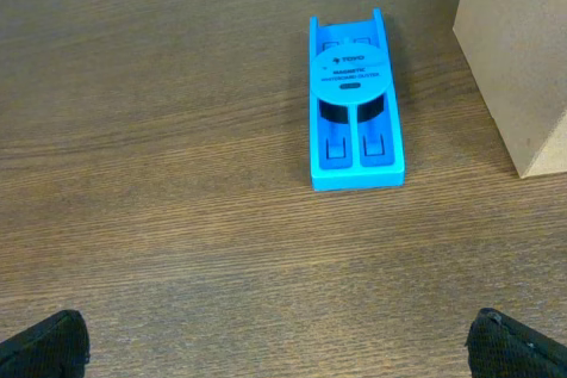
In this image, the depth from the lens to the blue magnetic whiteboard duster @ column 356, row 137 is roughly 22.3 centimetres.
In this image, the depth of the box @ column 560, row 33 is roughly 16.5 centimetres.
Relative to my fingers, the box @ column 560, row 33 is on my right.
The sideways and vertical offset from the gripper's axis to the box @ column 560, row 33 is 12.0 centimetres to the right and 6.1 centimetres up.
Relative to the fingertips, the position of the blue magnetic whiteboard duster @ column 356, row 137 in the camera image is higher.
